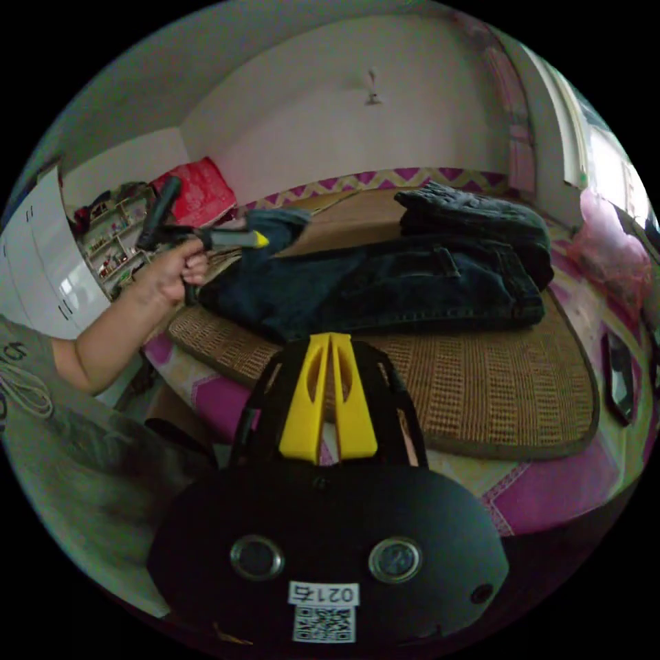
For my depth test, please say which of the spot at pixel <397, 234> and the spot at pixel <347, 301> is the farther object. The spot at pixel <397, 234>.
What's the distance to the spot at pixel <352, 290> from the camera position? 37.3 centimetres.
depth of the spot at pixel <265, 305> 41.7 centimetres.
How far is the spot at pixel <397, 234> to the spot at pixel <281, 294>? 40.8 centimetres.
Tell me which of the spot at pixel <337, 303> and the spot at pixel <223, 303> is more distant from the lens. The spot at pixel <223, 303>.
